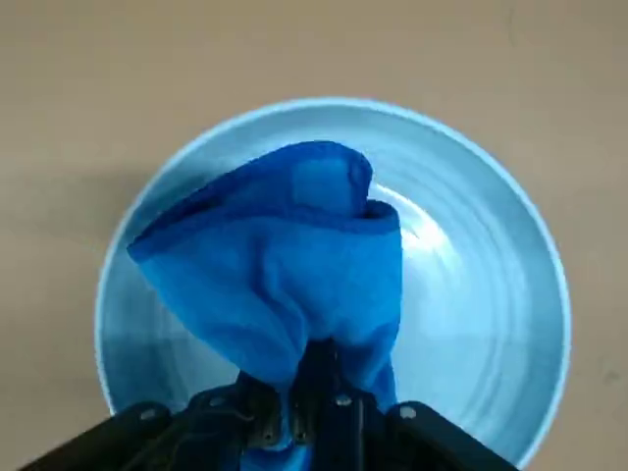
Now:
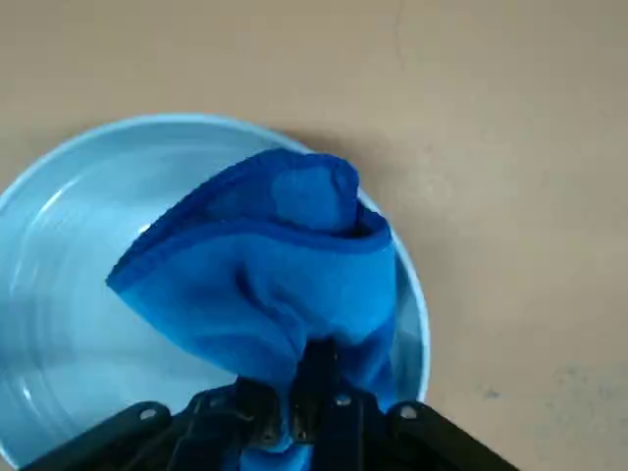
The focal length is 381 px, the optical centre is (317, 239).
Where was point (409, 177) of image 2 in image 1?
[525, 161]
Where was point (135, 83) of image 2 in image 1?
[261, 79]
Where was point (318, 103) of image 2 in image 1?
[437, 93]
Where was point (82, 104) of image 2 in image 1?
[208, 100]
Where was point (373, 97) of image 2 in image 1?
[489, 86]
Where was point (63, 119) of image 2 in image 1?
[188, 114]
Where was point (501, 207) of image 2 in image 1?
[614, 187]
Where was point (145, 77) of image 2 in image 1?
[271, 72]
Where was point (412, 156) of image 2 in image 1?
[527, 141]
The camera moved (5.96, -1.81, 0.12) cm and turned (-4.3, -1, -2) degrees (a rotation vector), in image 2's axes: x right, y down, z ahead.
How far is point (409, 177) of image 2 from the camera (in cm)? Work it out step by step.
Same point in image 1: (525, 161)
Lens distortion: small
With the camera's turn undone = (525, 161) rotated by (4.3, 1, 2) degrees = (541, 137)
Disparity in x = 541 - 409 = 132 px
Pixels from centre = 541 - 317 = 224 px
Depth = (focal length * move right - pixels from centre * move ahead) / disparity = (381 * 5.96 - 224 * 0.12) / 132 = (2270.76 - 26.88) / 132 = 2243.88 / 132 = 17.0 cm
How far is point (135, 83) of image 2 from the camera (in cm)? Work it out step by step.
Same point in image 1: (261, 79)
Lens distortion: small
With the camera's turn undone = (261, 79) rotated by (4.3, 1, 2) degrees = (272, 43)
Disparity in x = 272 - 135 = 137 px
Pixels from centre = 272 - 317 = -45 px
Depth = (focal length * move right - pixels from centre * move ahead) / disparity = (381 * 5.96 - (-45) * 0.12) / 137 = (2270.76 - (-5.4)) / 137 = 2276.16 / 137 = 16.6 cm
